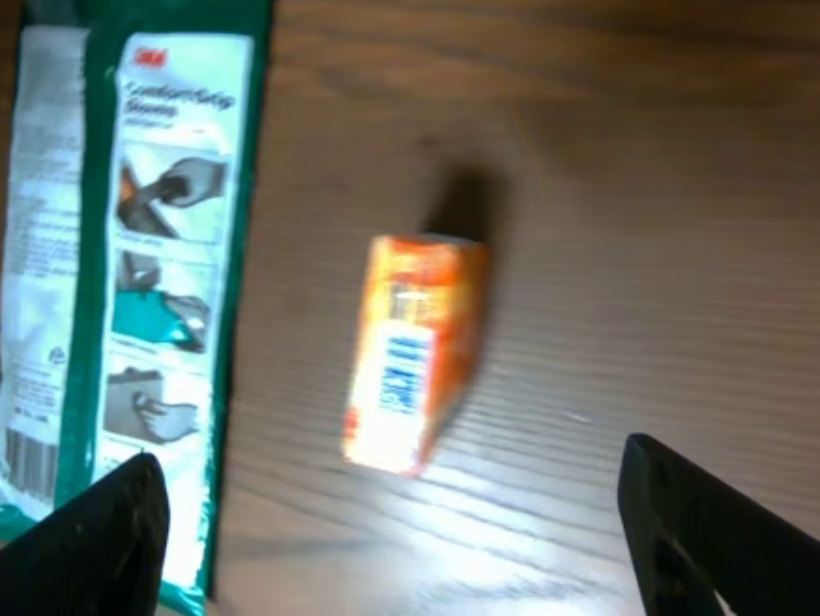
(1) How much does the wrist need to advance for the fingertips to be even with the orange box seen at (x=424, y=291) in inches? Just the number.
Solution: 3.7
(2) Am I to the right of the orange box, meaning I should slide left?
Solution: No.
